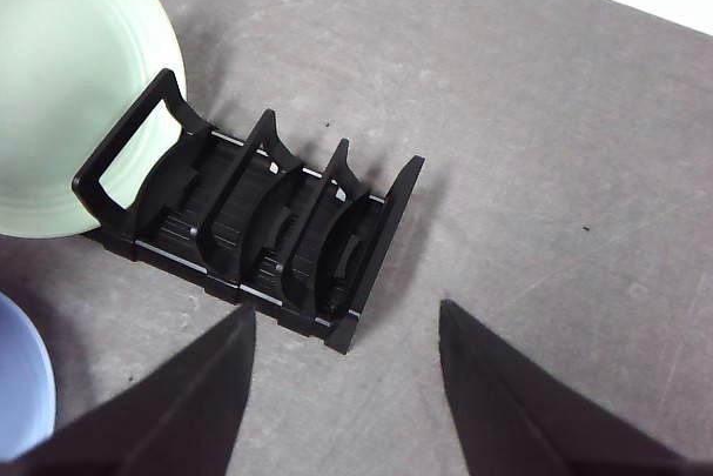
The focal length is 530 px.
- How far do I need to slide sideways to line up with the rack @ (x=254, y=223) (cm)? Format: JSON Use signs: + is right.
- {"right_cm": -6.5}
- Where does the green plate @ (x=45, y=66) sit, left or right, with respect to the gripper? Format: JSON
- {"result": "left"}
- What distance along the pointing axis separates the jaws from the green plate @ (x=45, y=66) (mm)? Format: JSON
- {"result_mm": 250}
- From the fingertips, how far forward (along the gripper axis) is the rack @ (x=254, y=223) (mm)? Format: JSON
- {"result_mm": 231}
